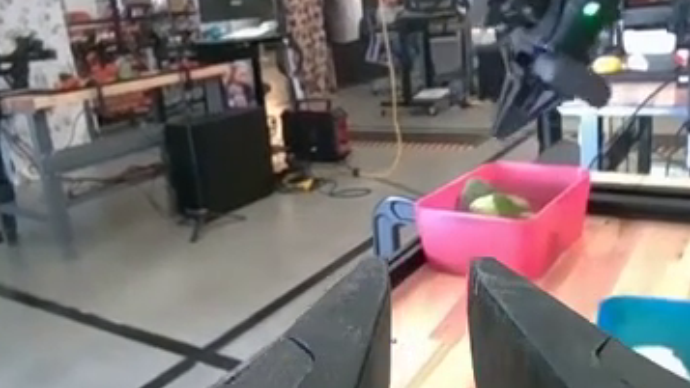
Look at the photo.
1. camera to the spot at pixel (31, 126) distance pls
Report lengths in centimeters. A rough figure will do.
Around 343 centimeters.
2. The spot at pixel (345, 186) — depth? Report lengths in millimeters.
Around 4149 millimeters.
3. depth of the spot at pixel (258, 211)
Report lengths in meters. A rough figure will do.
Around 3.92 meters.
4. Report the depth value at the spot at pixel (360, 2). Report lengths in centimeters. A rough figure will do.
Around 528 centimeters.
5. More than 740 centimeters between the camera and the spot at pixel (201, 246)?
Nope.
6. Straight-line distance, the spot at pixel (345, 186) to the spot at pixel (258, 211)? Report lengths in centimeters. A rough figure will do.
Around 61 centimeters.
